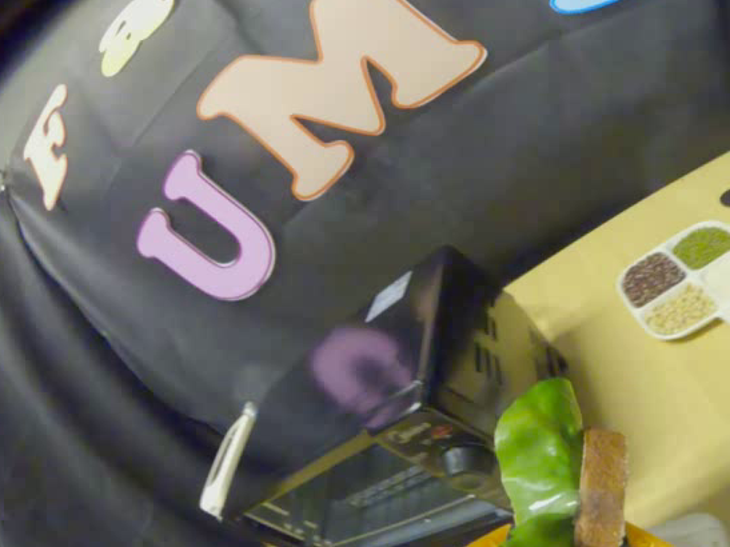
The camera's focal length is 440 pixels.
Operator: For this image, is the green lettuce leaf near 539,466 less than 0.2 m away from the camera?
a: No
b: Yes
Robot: b
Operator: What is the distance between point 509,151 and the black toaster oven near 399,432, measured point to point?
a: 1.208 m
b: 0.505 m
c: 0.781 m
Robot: b
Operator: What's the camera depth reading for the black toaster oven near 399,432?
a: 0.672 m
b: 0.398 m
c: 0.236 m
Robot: c
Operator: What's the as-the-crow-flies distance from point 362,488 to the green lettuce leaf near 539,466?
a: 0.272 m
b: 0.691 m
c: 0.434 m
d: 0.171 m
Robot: c
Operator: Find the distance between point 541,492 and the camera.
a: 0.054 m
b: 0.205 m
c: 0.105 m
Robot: c
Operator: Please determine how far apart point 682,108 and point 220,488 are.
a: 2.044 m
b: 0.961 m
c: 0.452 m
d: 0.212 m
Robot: b
